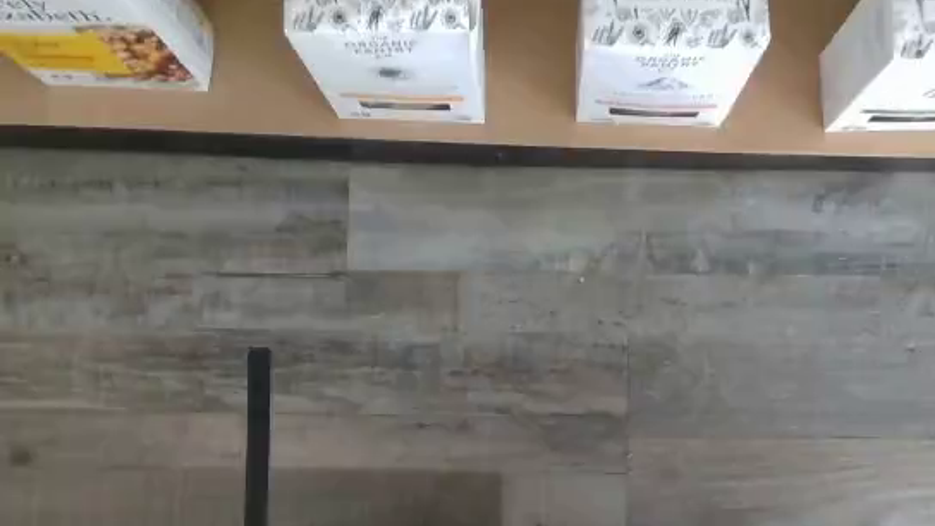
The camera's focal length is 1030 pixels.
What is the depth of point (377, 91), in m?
0.78
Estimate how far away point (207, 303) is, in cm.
89.6
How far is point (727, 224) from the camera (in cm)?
91.5
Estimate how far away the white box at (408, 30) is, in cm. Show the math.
Physical size ≈ 12.5 cm
Opposite edges: (286, 30), (482, 30)
Size in pixels = 482 - 286 = 196 px
Distance = focal length * physical size / size in pixels = 1030 * 12.5 / 196 = 65.7 cm
